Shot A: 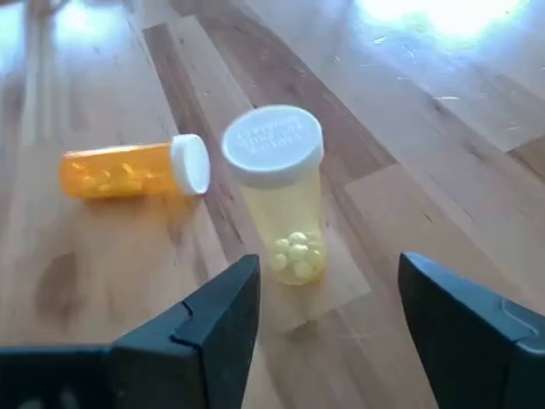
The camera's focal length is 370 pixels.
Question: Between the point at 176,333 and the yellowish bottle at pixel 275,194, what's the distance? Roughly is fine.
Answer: 4 centimetres

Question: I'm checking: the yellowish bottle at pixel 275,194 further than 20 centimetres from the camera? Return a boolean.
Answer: false

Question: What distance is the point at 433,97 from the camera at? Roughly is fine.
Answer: 19 centimetres

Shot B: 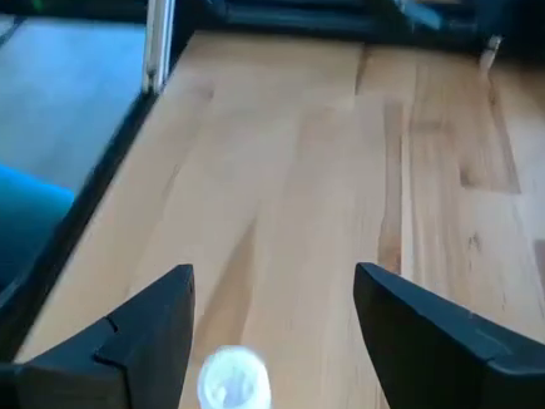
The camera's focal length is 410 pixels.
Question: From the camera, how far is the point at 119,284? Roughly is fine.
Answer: 27 centimetres

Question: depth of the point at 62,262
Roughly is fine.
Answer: 27 centimetres

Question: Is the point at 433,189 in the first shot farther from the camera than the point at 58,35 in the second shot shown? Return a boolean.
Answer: false

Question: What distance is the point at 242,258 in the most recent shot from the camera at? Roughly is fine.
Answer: 28 centimetres

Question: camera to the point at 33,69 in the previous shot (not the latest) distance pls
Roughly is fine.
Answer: 28 centimetres

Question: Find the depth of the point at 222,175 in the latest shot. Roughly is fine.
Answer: 33 centimetres

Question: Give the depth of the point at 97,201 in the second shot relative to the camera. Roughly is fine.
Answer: 31 centimetres

